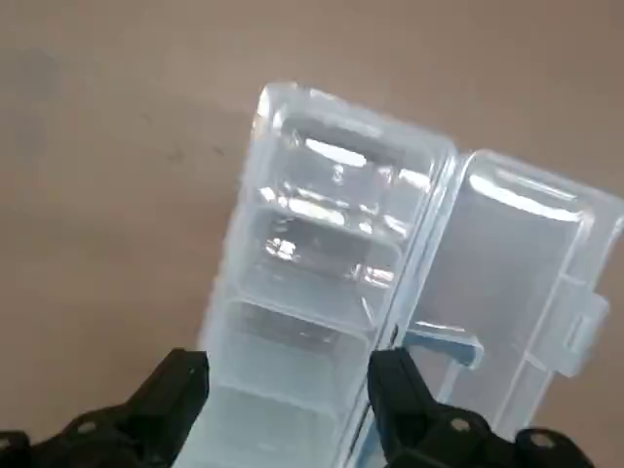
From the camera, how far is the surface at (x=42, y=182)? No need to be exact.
Roughly 30 cm from the viewpoint.
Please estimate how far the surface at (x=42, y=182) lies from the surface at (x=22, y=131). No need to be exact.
About 4 cm.
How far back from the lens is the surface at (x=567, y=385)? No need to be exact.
About 33 cm.
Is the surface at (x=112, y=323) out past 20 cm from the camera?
Yes.
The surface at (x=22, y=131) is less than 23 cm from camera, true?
No.
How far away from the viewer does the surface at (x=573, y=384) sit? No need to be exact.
It's 33 cm away.
